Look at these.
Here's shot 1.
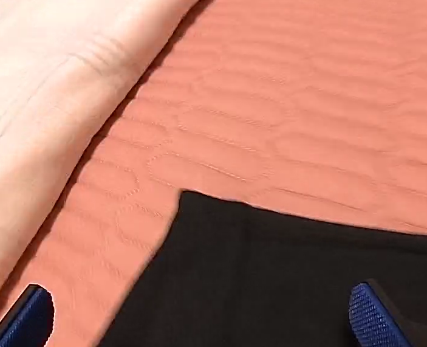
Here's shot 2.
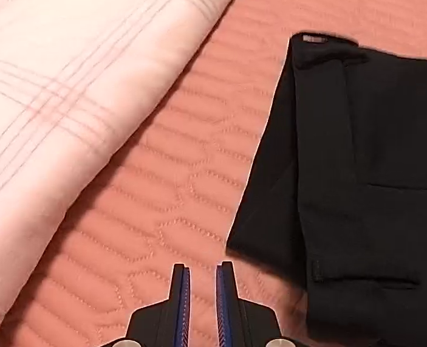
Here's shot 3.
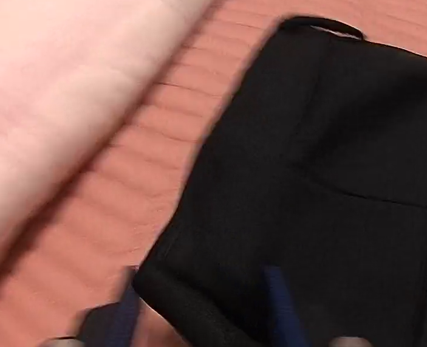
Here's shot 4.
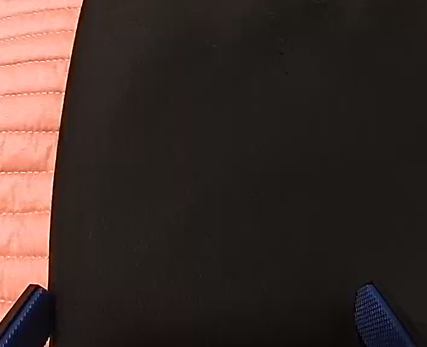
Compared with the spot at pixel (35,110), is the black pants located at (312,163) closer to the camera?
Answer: yes
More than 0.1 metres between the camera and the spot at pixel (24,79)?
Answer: yes
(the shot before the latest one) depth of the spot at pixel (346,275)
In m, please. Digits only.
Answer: 0.131
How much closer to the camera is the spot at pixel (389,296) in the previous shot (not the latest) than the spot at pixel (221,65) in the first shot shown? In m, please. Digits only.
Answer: 0.132
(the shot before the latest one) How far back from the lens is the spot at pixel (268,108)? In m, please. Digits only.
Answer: 0.173
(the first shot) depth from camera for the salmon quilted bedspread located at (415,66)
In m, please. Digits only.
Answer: 0.209
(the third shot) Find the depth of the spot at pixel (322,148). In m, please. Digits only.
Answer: 0.160
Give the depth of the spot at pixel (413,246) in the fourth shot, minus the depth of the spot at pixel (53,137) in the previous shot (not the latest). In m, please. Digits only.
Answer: -0.051
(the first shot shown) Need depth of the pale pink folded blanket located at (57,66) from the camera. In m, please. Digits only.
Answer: 0.241
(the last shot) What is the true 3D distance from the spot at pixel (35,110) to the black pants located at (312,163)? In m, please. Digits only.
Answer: 0.128
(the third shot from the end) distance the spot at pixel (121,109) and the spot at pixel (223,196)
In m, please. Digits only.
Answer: 0.088
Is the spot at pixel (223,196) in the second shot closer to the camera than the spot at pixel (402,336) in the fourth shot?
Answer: no
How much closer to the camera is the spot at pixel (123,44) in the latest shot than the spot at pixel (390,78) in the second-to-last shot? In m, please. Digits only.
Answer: 0.025
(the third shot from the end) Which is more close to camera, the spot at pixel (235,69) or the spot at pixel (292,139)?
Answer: spot at pixel (292,139)
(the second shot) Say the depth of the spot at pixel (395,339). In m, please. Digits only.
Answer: 0.161
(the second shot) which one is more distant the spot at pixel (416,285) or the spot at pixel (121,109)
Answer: spot at pixel (121,109)
